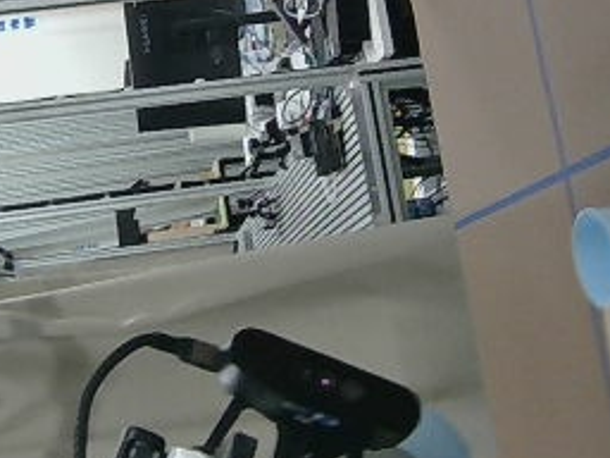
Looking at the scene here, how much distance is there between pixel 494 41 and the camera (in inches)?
49.82

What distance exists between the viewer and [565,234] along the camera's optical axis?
114.5cm

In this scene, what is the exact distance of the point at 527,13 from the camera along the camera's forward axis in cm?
115.2

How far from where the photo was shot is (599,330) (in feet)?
3.62

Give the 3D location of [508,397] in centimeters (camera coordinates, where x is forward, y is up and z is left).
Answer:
(139.8, -20.4, -24.8)

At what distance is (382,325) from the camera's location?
6.747 ft

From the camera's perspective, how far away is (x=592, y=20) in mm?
1011

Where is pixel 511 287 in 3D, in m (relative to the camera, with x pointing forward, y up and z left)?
(1.328, -0.067, -0.241)

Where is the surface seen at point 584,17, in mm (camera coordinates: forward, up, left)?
(1026, 196, -259)

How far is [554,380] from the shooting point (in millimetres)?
1245

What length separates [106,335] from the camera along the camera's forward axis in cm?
198.3

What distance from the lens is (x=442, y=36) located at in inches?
57.06
